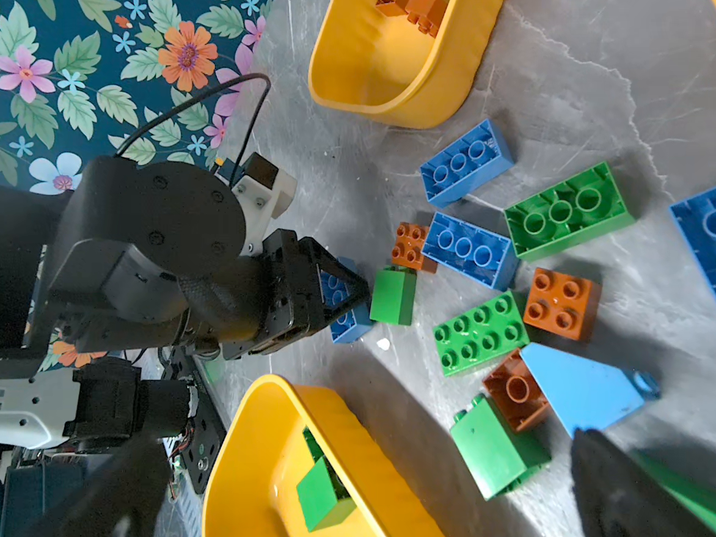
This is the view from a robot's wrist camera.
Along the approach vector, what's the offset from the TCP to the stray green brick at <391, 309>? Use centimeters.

Around 19.4 cm to go.

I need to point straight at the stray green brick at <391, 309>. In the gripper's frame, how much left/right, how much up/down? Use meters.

Go 0.027 m right and 0.118 m down.

